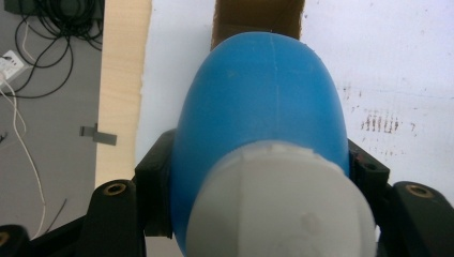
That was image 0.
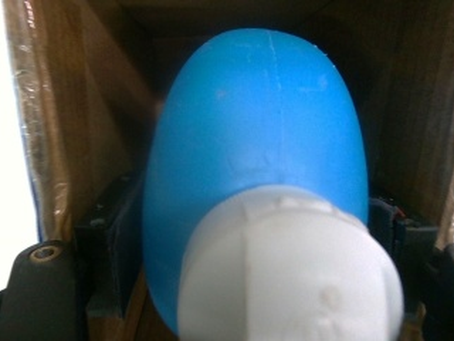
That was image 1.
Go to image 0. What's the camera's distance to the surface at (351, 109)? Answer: Around 436mm
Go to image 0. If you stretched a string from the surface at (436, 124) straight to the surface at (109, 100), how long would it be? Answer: Around 628mm
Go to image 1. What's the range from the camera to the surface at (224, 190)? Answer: Around 70mm
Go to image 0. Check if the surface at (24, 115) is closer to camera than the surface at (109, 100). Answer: No
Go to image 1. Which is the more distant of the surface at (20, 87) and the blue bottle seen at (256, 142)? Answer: The blue bottle seen at (256, 142)
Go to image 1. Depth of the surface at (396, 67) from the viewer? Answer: Around 94mm
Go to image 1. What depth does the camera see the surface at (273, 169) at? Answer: Around 72mm
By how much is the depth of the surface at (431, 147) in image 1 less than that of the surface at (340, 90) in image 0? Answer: 351mm
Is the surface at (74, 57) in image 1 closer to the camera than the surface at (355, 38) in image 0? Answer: Yes
